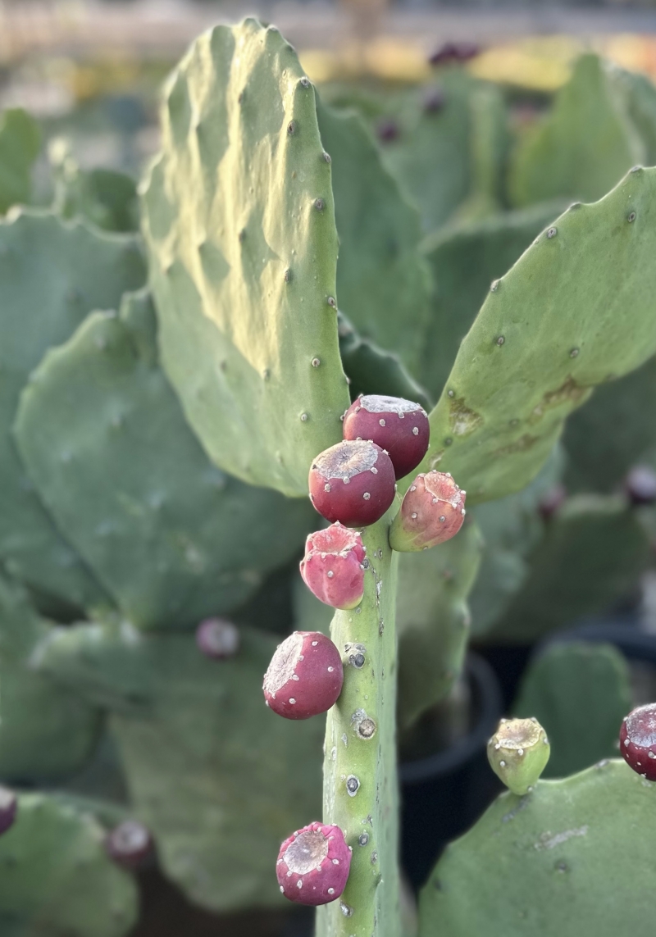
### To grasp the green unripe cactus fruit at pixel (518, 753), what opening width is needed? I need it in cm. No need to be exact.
4 centimeters.

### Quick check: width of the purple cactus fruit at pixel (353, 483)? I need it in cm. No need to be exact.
5 centimeters.

